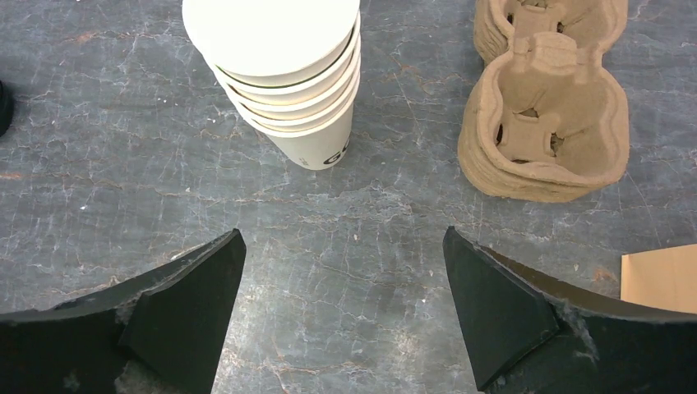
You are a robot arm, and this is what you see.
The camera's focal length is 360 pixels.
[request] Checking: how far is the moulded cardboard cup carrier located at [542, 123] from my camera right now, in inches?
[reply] About 11.5 in.
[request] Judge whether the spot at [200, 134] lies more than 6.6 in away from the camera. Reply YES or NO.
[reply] YES.
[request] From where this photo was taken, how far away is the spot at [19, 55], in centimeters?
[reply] About 39.8 cm.
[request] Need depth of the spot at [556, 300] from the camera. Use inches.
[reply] About 3.0 in.
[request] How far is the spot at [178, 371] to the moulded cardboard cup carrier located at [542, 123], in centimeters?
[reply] About 30.7 cm.
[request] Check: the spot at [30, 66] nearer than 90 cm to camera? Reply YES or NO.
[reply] YES.
